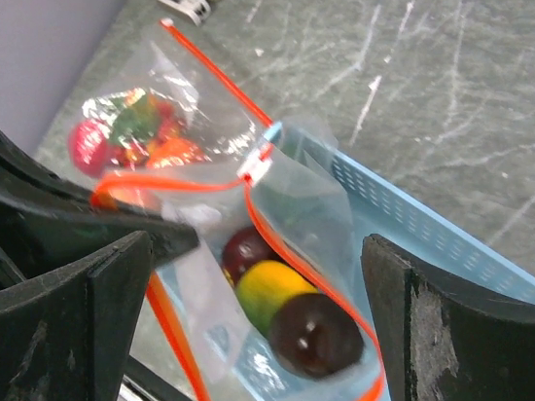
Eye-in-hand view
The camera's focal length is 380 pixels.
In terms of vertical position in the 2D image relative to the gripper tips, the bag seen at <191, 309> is further down.
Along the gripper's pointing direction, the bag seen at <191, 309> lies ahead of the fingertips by 1.0 centimetres.
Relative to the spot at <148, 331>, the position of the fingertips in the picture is higher.
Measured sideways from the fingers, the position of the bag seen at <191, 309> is 4.5 centimetres to the left.
